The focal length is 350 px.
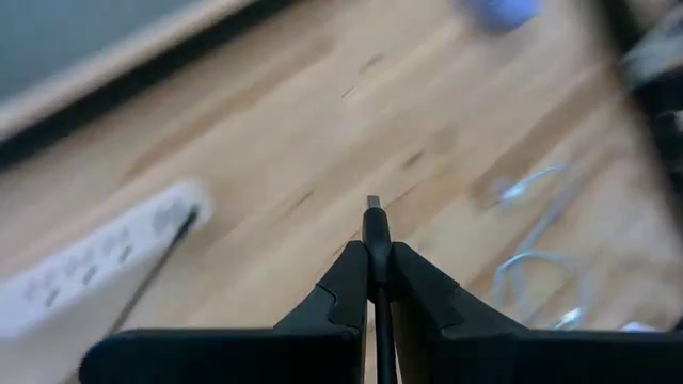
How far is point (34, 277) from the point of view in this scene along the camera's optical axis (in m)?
0.260

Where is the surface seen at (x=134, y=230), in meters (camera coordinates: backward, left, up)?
(-0.281, 0.171, -0.030)

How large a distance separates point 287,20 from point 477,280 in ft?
1.230

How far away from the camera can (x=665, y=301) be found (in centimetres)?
57.5

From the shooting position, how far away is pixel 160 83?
30.9cm

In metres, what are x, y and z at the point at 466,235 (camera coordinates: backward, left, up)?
(-0.431, -0.153, -0.050)

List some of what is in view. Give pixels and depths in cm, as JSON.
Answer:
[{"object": "strip", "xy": [91, 261], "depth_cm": 27.1}, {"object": "dark USB plug", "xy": [374, 226], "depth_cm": 11.1}]

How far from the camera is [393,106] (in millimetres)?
389

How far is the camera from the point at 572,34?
478 mm

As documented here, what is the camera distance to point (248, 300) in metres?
0.343

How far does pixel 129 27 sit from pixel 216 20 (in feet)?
0.238

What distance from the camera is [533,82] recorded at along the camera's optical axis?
457 mm

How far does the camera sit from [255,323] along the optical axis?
0.346m

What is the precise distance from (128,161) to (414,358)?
31.7cm

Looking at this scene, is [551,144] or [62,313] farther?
[551,144]

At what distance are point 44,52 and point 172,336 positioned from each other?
1.172ft

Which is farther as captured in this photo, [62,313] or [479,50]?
[479,50]

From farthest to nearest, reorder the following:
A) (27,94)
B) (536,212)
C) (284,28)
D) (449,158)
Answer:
(536,212) → (449,158) → (284,28) → (27,94)
